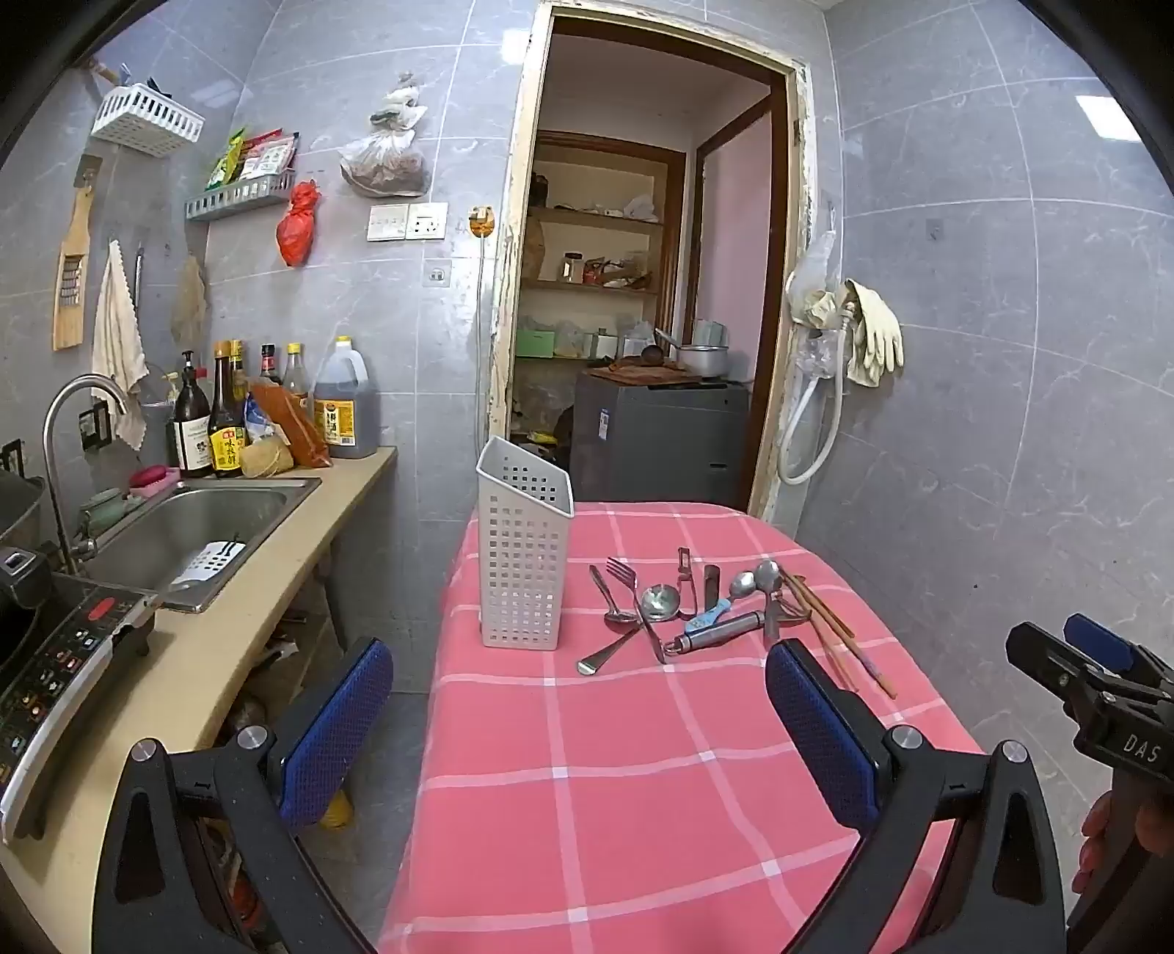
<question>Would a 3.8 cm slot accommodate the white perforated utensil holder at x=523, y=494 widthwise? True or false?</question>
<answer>false</answer>
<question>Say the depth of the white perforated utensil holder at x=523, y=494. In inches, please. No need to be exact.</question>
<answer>About 13 in from the camera.</answer>
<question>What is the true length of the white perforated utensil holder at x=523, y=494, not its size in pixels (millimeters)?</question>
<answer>I'd guess 191 mm.</answer>
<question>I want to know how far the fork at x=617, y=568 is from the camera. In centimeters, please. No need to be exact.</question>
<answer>About 55 cm.</answer>
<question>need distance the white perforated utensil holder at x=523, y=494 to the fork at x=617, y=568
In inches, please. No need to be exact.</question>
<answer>Close to 10 in.</answer>
